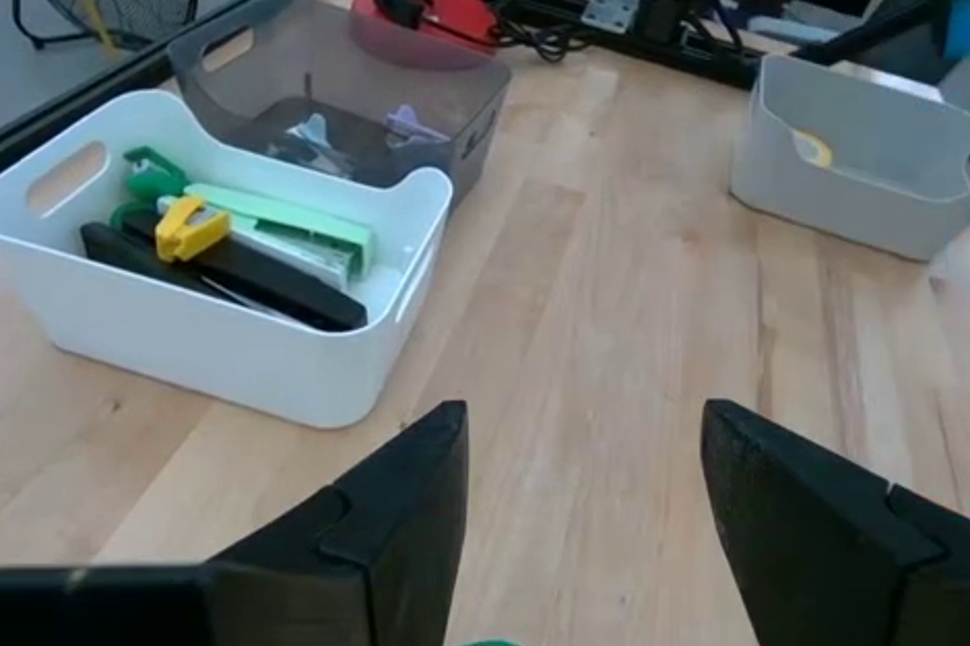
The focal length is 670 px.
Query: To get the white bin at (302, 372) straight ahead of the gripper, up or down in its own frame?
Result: Down.
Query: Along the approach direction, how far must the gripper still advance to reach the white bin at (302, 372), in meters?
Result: 0.174 meters.
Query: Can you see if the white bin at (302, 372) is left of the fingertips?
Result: Yes.
